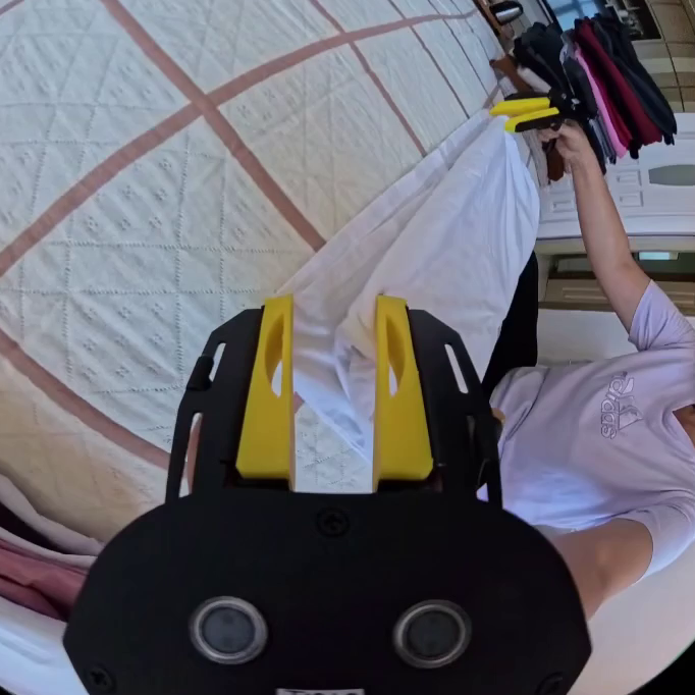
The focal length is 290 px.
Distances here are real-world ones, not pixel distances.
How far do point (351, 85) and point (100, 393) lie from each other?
339mm

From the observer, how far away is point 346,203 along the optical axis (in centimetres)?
22.8

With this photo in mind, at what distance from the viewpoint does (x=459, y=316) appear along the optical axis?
351 mm

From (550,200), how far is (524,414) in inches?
94.11

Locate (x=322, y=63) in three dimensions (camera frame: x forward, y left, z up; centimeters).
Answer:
(18.1, 1.7, 26.4)

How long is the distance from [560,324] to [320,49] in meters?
2.078

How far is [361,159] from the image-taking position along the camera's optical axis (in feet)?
0.753

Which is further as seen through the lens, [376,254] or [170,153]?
[376,254]

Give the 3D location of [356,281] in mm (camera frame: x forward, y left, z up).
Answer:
(246, -8, 57)

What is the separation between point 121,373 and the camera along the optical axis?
5.48 inches

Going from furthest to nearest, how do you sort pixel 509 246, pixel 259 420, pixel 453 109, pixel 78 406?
pixel 509 246 > pixel 453 109 > pixel 78 406 > pixel 259 420

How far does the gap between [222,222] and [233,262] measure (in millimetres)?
28

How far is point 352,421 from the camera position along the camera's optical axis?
265mm

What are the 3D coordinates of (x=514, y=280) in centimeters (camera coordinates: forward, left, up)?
(48.9, -32.2, 11.6)

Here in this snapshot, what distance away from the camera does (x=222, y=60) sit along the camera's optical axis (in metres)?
0.128

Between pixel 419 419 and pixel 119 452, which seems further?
pixel 119 452

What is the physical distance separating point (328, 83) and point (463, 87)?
35.4 cm

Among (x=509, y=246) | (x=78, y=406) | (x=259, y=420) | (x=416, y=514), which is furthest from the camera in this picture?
(x=509, y=246)

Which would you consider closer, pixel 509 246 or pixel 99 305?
pixel 99 305

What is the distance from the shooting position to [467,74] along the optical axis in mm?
362

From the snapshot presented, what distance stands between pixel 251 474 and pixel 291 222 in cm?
18.3

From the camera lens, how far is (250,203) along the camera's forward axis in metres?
0.174

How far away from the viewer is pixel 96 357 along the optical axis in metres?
0.127
